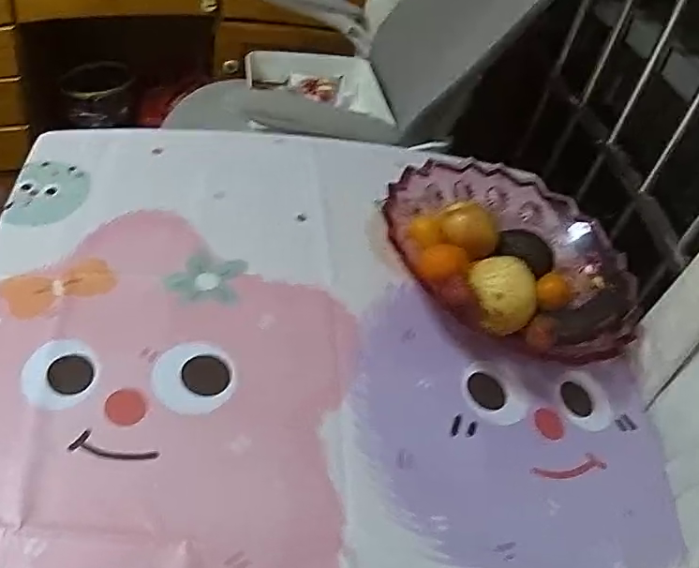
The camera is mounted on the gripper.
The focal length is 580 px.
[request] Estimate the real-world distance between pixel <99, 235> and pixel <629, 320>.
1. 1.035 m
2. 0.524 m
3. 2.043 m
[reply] 2
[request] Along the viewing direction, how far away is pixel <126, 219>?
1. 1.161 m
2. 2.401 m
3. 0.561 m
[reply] 3
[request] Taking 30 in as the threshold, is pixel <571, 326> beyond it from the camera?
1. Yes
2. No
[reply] 2
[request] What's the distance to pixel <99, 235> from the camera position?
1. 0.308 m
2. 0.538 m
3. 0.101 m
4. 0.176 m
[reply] 2
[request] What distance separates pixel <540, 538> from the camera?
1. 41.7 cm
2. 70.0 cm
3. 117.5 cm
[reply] 1
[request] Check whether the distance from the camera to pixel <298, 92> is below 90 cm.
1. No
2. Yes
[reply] 1
